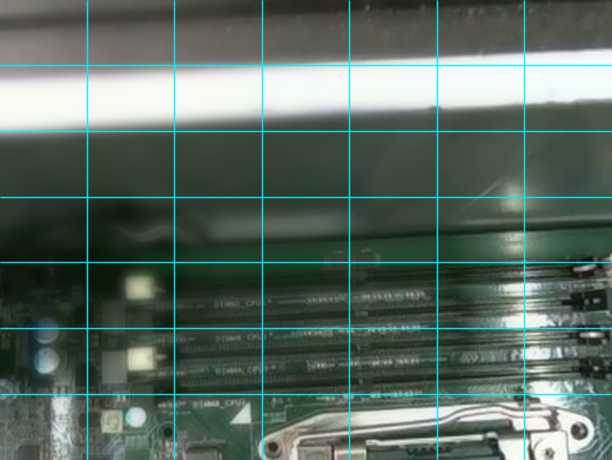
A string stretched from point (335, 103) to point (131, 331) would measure 14.0 cm.
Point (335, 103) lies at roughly 6.3 cm from the camera.
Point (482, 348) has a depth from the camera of 20.5 cm.
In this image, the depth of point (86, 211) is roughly 16.4 cm.
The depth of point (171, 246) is 20.7 cm.
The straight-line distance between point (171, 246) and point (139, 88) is 14.8 cm.
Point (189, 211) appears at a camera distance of 17.7 cm.
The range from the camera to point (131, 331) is 18.6 cm.
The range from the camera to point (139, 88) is 6.2 cm.
